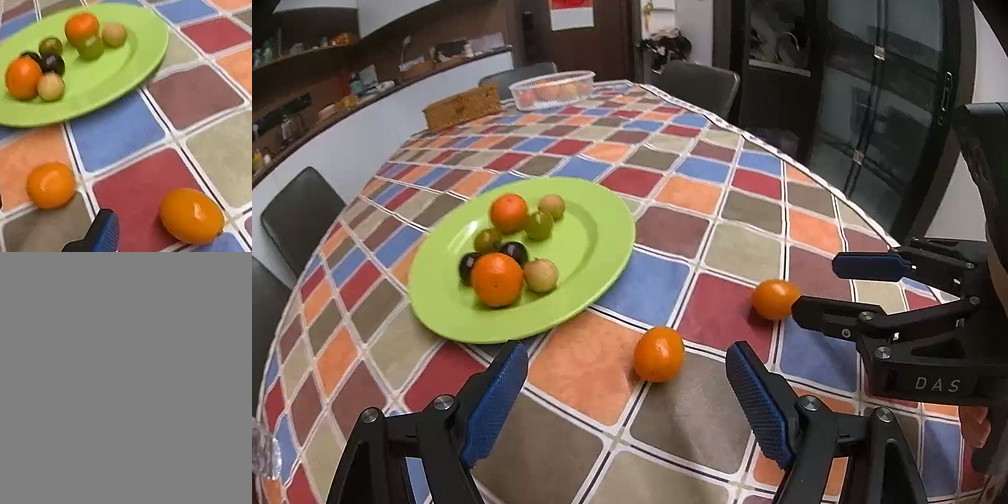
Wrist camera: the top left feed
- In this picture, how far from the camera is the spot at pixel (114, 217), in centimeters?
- 12.1 cm
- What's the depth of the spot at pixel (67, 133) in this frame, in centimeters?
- 24.9 cm
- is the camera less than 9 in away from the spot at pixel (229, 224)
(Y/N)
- Y
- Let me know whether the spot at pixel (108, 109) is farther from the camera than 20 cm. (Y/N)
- Y
